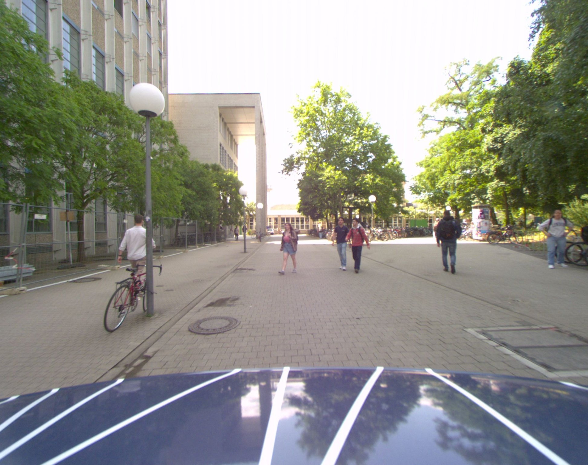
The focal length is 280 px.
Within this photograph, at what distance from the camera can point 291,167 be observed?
33209 mm

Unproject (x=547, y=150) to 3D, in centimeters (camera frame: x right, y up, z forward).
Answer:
(681, 221, 761)

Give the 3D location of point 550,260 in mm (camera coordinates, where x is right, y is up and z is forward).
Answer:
(7279, -796, 8082)

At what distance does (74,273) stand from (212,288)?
18.9 ft

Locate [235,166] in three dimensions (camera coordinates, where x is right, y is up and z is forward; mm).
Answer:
(-10396, 11606, 48497)

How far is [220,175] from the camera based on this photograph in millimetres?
27881

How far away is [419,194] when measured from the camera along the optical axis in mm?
49318

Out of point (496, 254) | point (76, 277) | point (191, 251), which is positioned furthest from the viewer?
point (191, 251)

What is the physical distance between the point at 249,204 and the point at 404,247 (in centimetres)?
4929

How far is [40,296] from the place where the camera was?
6.37 meters

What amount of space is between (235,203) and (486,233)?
20553 millimetres

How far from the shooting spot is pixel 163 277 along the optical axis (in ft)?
29.2

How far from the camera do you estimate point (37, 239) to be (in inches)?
621

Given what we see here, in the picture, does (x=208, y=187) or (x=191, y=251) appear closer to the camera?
(x=191, y=251)

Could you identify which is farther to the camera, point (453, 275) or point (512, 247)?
point (512, 247)

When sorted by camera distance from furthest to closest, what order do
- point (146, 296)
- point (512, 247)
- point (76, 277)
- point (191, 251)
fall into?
point (191, 251), point (512, 247), point (76, 277), point (146, 296)

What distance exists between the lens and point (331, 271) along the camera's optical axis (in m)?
9.60

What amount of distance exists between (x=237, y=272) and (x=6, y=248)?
1335 cm

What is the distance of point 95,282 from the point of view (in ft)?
26.4

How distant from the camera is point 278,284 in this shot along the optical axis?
802 centimetres

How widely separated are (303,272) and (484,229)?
15.4 m

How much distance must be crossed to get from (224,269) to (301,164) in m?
25.2

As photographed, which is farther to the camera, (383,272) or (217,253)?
(217,253)
